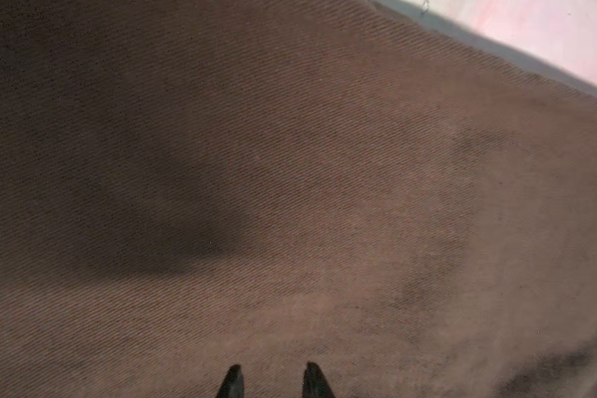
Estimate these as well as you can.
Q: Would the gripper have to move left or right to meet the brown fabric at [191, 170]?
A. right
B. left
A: B. left
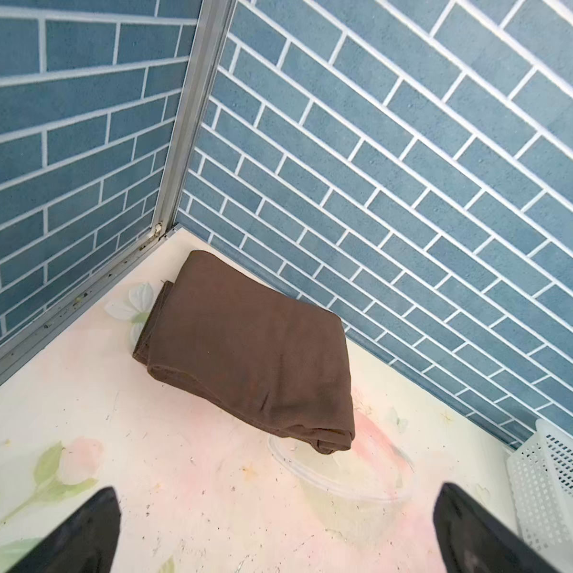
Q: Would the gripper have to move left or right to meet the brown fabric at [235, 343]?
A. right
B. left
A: B. left
